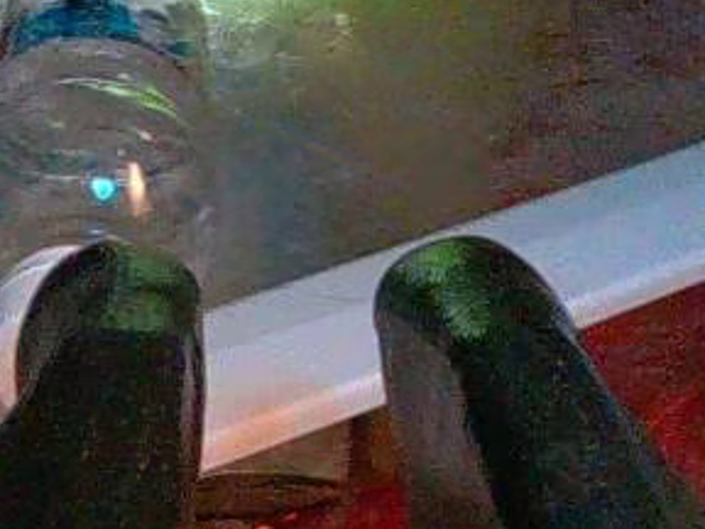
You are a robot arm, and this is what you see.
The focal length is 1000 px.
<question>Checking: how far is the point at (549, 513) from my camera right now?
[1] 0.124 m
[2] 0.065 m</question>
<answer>2</answer>
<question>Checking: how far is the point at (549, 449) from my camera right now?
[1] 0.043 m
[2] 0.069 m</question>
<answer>2</answer>
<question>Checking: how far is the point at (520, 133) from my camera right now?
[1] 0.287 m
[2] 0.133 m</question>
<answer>1</answer>
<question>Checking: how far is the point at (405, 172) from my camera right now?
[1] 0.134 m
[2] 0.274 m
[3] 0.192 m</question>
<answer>2</answer>
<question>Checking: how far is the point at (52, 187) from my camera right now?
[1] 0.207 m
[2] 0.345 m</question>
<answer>1</answer>
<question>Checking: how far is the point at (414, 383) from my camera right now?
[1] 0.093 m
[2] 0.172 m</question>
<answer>1</answer>
